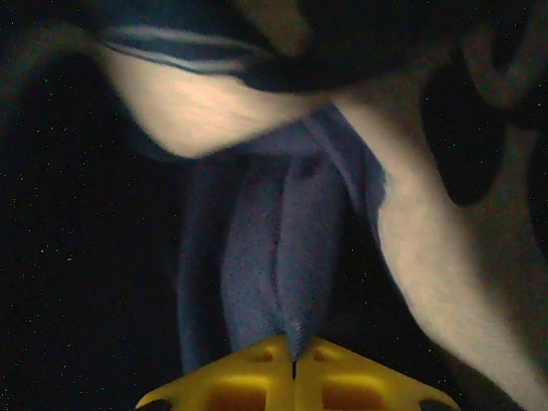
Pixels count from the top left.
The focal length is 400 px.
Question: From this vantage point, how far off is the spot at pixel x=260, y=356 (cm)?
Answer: approximately 8.1 centimeters

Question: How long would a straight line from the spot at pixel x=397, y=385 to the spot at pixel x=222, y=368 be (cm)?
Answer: approximately 3.2 centimeters

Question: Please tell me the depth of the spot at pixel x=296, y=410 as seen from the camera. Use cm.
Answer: approximately 6.1 centimeters

